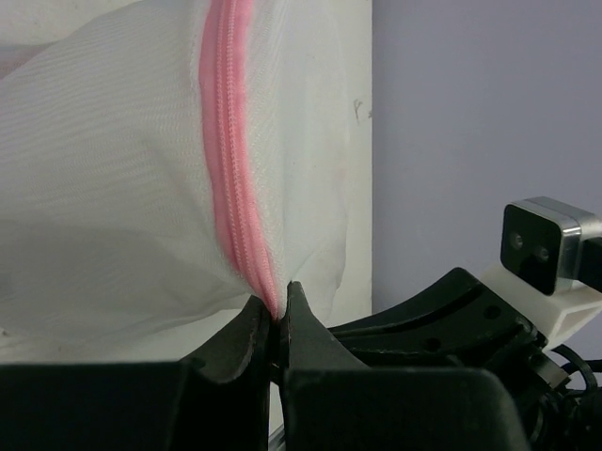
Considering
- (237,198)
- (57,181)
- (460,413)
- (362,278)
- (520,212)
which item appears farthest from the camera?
(362,278)

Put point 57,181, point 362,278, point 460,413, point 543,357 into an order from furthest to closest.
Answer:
point 362,278 > point 543,357 > point 57,181 > point 460,413

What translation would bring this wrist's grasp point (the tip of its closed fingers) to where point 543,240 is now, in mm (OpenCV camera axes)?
(126, -19, 32)

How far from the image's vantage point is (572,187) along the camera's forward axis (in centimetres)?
62.8

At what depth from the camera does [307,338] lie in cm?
9.0

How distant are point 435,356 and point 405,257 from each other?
0.602m

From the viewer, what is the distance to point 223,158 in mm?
104

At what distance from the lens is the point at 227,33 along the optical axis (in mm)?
105

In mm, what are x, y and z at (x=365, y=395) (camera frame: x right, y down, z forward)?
(5, 15, 32)

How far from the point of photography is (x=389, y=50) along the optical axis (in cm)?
76.5

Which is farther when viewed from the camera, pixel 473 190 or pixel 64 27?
pixel 473 190

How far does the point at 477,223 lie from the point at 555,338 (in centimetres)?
55.8

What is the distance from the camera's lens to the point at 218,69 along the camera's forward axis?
10.4 cm

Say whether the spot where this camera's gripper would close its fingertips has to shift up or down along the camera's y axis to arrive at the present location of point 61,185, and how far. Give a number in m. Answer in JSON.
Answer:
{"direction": "up", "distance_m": 0.040}

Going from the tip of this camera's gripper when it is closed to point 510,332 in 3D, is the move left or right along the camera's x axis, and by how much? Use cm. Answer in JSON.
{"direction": "right", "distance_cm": 10.1}

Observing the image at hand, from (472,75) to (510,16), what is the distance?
118 mm

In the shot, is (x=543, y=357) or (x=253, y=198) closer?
(x=253, y=198)

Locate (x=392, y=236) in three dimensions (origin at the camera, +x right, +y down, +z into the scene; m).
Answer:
(0.178, 0.016, 0.763)

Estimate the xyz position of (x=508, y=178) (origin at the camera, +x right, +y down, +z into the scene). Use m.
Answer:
(0.371, -0.093, 0.670)

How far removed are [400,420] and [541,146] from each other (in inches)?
29.88

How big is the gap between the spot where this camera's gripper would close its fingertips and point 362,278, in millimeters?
554

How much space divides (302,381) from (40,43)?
0.244 metres

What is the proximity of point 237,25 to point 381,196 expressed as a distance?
0.691m

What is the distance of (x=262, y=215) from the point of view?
10.7cm

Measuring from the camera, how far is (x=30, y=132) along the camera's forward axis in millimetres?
129

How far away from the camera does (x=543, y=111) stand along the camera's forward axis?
0.646 metres

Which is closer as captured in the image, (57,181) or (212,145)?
(212,145)
